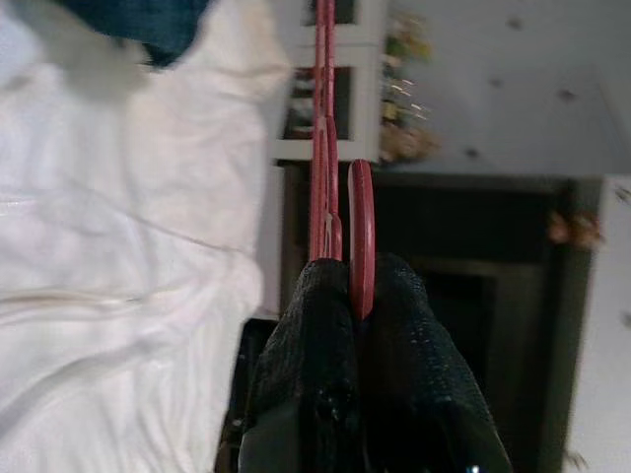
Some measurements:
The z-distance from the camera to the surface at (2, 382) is 278 millimetres.
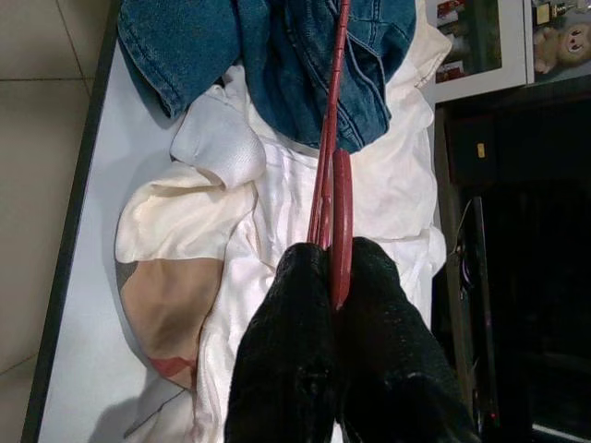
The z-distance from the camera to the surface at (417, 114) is 628 millimetres.
